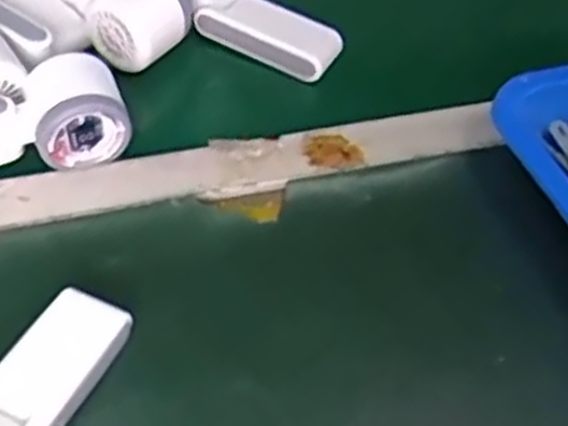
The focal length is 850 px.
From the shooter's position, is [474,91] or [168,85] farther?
[474,91]

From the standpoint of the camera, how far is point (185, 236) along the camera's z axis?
19.36 inches

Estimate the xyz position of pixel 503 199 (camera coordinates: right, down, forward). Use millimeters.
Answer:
(132, -8, 525)

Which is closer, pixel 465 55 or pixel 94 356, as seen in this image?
pixel 94 356

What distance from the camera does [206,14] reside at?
24.30 inches

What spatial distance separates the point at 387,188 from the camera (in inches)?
21.10

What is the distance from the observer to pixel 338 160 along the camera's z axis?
1.811ft

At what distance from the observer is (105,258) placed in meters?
0.479

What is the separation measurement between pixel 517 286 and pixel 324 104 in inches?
8.22

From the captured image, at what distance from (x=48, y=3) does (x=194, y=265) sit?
252 millimetres

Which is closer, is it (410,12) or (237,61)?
(237,61)

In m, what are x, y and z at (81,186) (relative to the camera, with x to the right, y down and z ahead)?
(-0.124, -0.016, 0.510)

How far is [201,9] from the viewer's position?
0.620 meters

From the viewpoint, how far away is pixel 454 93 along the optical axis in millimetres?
1063

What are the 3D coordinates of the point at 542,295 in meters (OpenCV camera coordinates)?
(0.143, 0.046, 0.483)

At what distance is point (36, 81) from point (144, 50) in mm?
84

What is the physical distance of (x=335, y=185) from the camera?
0.536m

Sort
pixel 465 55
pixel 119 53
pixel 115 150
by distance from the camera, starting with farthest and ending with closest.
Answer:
1. pixel 465 55
2. pixel 119 53
3. pixel 115 150

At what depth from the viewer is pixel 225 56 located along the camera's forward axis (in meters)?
0.628

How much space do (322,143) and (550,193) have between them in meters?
0.145

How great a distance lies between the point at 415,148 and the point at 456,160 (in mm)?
30

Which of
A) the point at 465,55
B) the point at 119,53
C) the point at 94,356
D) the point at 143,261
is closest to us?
the point at 94,356
